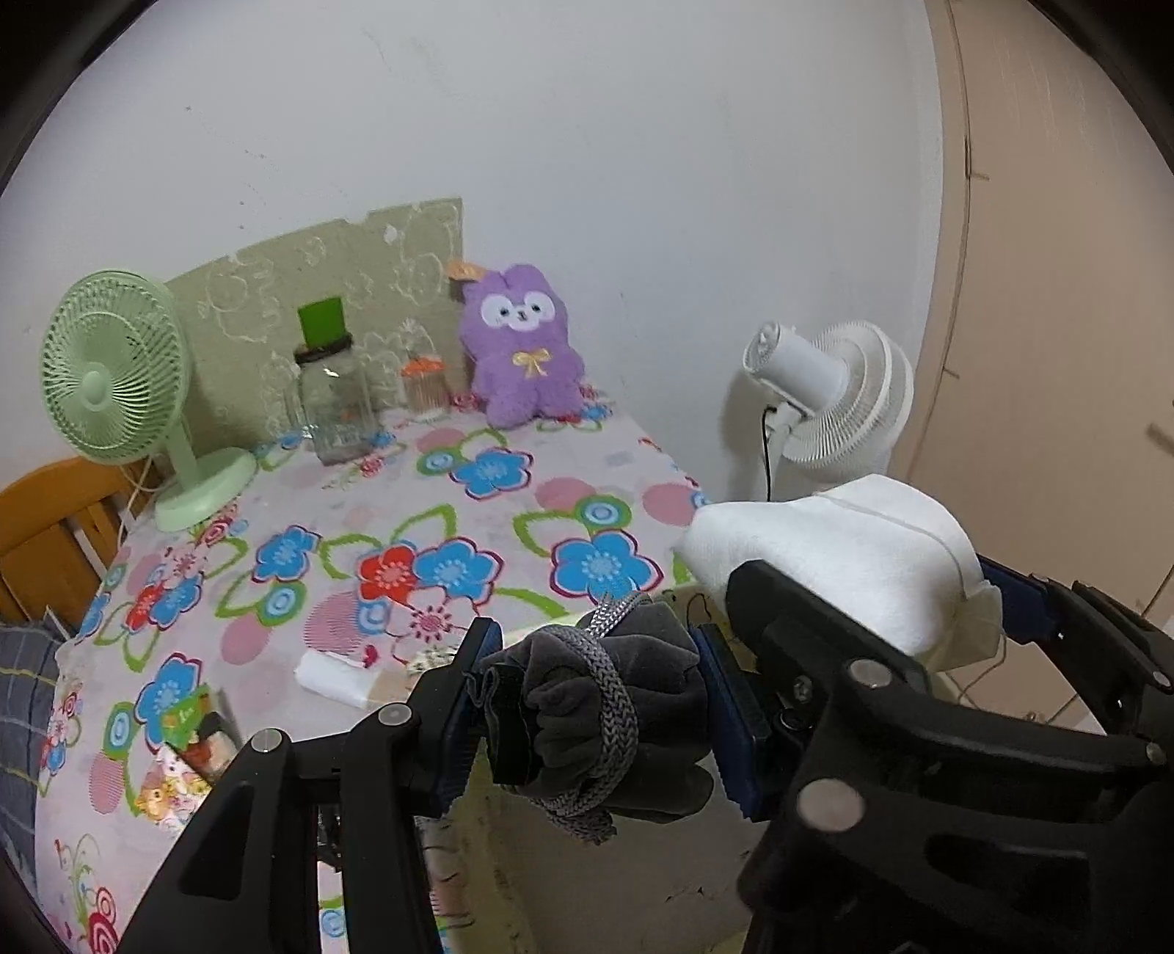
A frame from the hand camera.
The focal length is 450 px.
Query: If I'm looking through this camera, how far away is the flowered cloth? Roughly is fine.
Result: Looks like 39 cm.
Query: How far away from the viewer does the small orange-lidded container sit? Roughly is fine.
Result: It's 52 cm away.
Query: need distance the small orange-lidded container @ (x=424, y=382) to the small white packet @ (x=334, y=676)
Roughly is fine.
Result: approx 39 cm
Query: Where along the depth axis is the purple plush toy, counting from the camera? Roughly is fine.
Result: Roughly 50 cm.
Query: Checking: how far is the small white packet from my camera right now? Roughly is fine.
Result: Estimated at 24 cm.
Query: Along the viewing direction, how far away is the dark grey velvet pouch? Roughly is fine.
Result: Maybe 8 cm.
